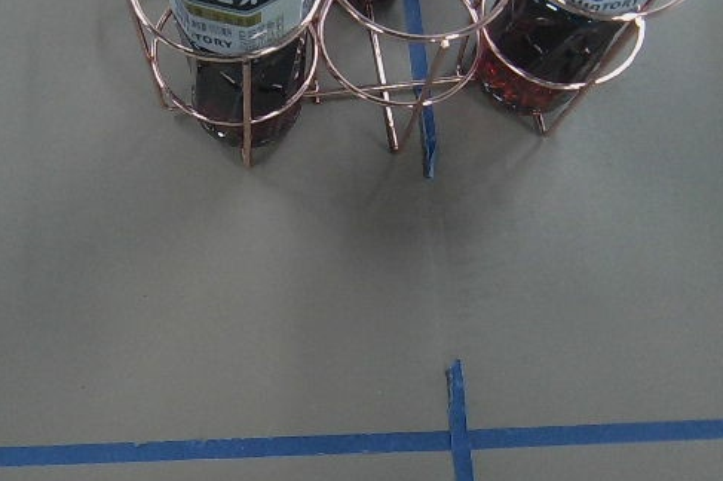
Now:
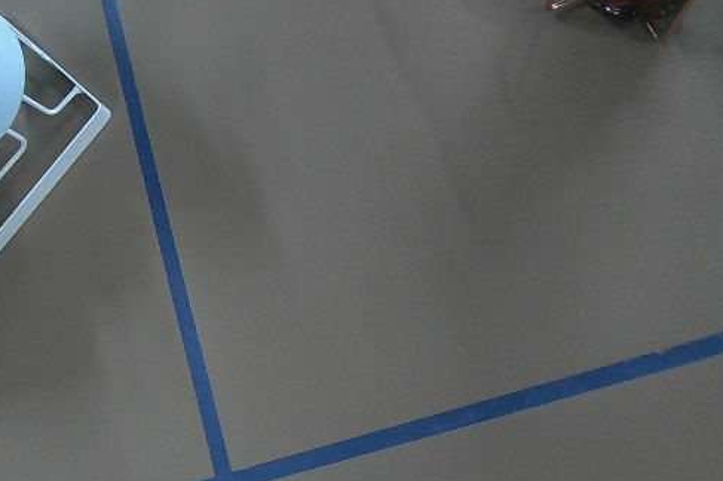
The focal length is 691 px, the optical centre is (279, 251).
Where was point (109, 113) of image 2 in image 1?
out of view
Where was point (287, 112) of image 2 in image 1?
out of view
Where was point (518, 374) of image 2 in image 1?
[5, 432]
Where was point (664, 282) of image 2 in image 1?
[164, 381]
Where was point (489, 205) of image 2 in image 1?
[47, 265]
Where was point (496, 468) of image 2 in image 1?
out of view
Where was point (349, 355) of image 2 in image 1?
out of view
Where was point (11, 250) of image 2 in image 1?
out of view
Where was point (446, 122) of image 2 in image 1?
[43, 177]
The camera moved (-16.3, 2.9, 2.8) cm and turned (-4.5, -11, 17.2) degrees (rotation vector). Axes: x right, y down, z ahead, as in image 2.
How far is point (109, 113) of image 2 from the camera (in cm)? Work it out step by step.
Same point in image 1: out of view, so can't triangulate
Depth ≈ 44.4 cm
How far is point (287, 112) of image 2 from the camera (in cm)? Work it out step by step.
Same point in image 1: out of view, so can't triangulate
Depth ≈ 41.4 cm
